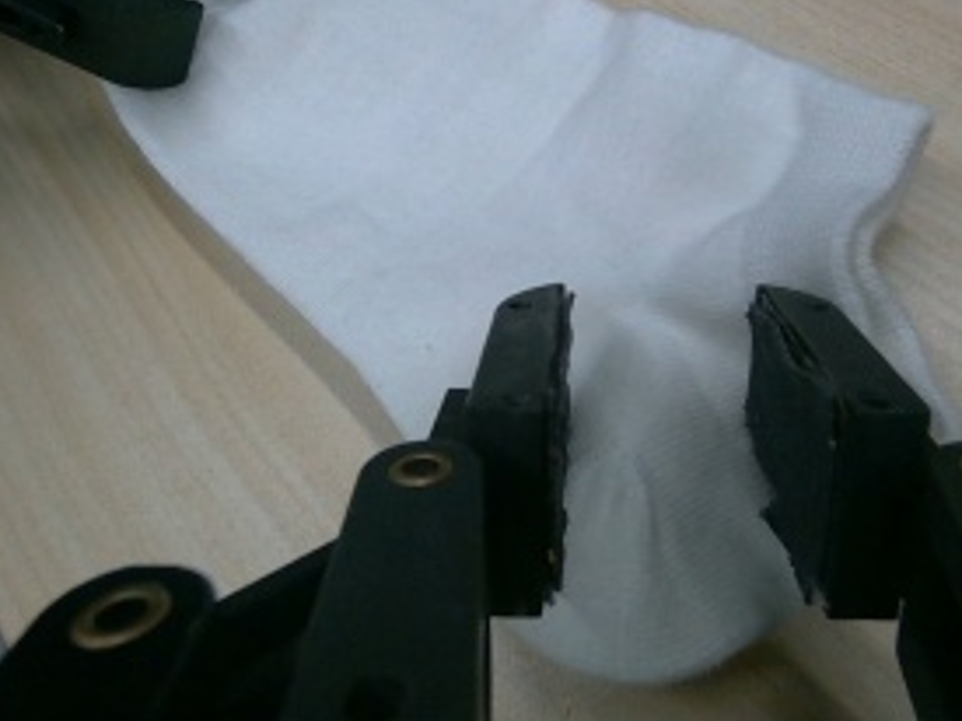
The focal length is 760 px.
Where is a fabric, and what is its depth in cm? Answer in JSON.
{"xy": [449, 138], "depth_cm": 13.7}
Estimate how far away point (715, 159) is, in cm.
11.2
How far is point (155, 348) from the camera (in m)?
0.14
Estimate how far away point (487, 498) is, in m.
0.07
